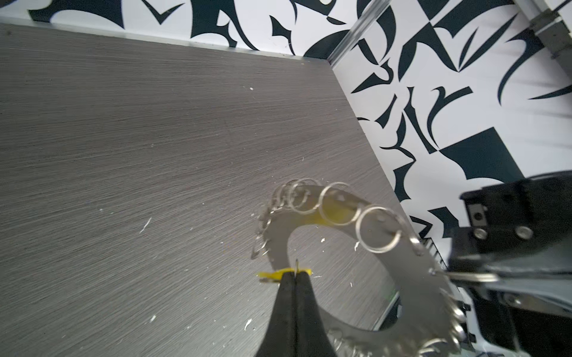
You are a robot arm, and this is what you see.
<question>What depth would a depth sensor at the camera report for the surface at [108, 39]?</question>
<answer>361 mm</answer>
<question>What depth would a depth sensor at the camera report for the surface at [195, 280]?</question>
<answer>305 mm</answer>
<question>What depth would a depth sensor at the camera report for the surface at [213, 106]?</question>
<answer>429 mm</answer>
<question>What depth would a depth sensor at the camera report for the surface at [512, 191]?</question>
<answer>144 mm</answer>
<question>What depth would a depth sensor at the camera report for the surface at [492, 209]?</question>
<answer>152 mm</answer>
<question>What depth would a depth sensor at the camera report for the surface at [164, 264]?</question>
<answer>291 mm</answer>
